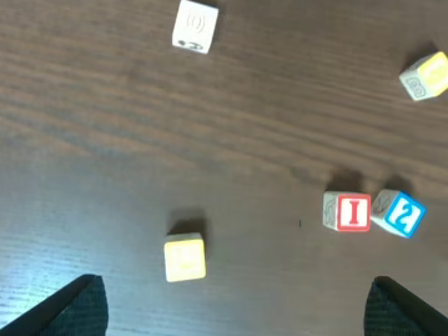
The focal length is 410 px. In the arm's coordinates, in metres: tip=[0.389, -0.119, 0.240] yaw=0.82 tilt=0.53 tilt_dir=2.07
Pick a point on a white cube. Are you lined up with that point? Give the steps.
White cube: pixel (194, 25)
Spot straight below the gripper: (176, 207)
Error right in the picture ≈ 0.010 m
Error up in the picture ≈ 0.143 m
Picture right, in the arm's axes = (cos(yaw), sin(yaw)) = (cos(0.82), sin(0.82)) = (0.682, 0.731)
Picture up, in the arm's axes = (-sin(yaw), cos(yaw)) = (-0.731, 0.682)
Move = error right × picture right + error up × picture up = 0.010 × (0.682, 0.731) + 0.143 × (-0.731, 0.682) = (-0.098, 0.105) m
Target = tip + move = (0.389, -0.119) + (-0.098, 0.105) = (0.291, -0.014) m
Length of the move = √((-0.098)² + 0.105²) = 0.144 m
Lined up (within 0.02 m)? 0.144 ≥ 0.02, so no
